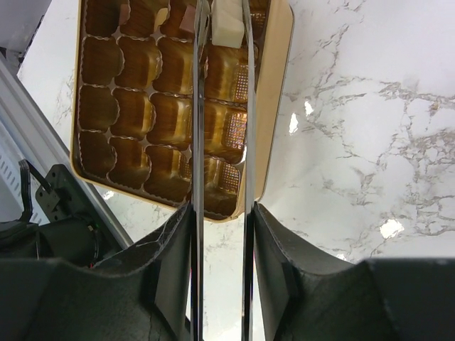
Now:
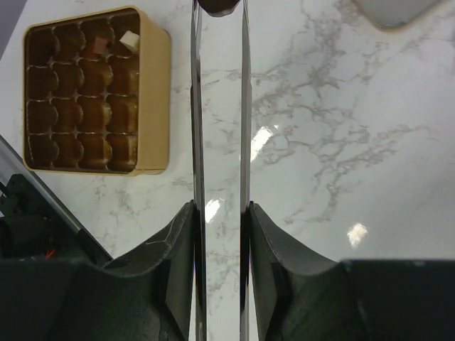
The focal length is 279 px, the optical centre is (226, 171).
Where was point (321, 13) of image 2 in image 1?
out of view
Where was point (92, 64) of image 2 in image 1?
[176, 44]
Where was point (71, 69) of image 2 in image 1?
[143, 47]
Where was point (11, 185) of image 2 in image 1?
[52, 177]
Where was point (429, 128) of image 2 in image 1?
out of view
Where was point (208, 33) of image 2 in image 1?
[360, 15]
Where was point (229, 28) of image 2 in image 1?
[400, 13]
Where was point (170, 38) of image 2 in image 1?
[292, 15]
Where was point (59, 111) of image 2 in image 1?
[121, 104]
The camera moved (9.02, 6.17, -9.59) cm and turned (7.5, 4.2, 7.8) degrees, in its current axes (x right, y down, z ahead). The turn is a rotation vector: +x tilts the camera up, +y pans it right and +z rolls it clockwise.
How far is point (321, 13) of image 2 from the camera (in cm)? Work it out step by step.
Same point in image 1: out of view, so can't triangulate
Estimated depth ≈ 28.0 cm
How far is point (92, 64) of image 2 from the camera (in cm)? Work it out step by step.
Same point in image 1: (176, 44)
Lens distortion: small
Corrected for the turn = (176, 44) rotated by (-7.5, -4.2, -7.8) degrees = (144, 93)
Parallax in x = 144 - 92 = 52 px
Pixels from centre = 144 - 226 = -82 px
Depth = (focal length * move right - pixels from centre * move ahead) / parallax = (279 * 9.02 - (-82) * (-9.59)) / 52 = (2516.58 - 786.38) / 52 = 1730.2 / 52 = 33.3 cm
